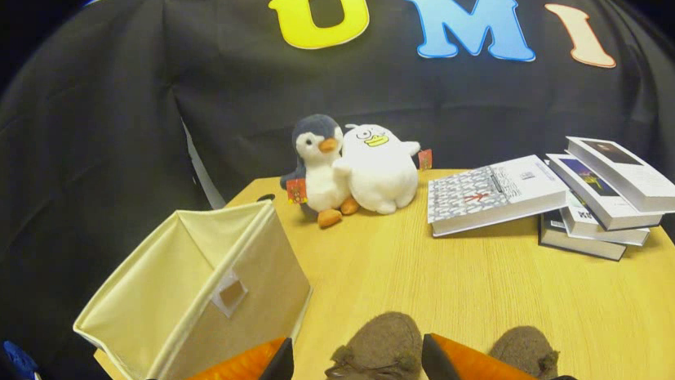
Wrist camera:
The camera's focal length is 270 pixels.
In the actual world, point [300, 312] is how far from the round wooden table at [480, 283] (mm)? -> 263 millimetres
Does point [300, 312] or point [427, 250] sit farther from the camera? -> point [427, 250]
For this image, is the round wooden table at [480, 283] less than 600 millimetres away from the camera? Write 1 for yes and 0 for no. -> 1
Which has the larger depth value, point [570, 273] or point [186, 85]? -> point [186, 85]
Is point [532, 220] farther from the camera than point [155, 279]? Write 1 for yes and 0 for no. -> 1
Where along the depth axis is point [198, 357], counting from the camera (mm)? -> 157 millimetres
